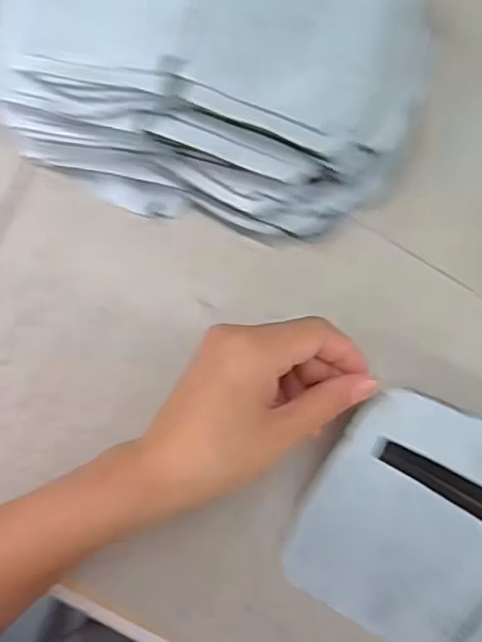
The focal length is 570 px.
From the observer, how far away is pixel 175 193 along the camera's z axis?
366 mm

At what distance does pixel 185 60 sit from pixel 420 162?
0.16m

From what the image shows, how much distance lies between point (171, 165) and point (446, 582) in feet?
0.90

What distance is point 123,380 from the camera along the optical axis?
34.7cm

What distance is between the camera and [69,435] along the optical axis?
33.5 cm

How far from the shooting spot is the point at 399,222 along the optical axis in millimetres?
366

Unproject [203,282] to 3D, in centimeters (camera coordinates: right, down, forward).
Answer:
(-2.4, -2.0, 36.0)

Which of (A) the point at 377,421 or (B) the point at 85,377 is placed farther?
(B) the point at 85,377

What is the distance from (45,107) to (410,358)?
25.2cm

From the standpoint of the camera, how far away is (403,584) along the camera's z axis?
11.74 inches

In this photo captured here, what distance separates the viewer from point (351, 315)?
0.36 m

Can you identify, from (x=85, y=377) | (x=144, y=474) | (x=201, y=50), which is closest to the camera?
(x=144, y=474)

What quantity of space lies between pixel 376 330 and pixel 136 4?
21.6 centimetres

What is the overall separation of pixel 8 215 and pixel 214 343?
0.18 meters

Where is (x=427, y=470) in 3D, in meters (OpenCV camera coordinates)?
(0.102, 0.084, 0.306)

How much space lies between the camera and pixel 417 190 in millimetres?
370

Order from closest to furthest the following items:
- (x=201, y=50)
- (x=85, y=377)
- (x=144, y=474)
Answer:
(x=144, y=474)
(x=201, y=50)
(x=85, y=377)

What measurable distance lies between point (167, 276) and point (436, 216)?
0.552 ft

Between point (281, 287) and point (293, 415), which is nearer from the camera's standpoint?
point (293, 415)

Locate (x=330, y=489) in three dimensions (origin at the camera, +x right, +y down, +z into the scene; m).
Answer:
(0.050, 0.098, 0.313)

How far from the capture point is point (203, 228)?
1.214 feet

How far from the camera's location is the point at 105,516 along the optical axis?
0.828 feet
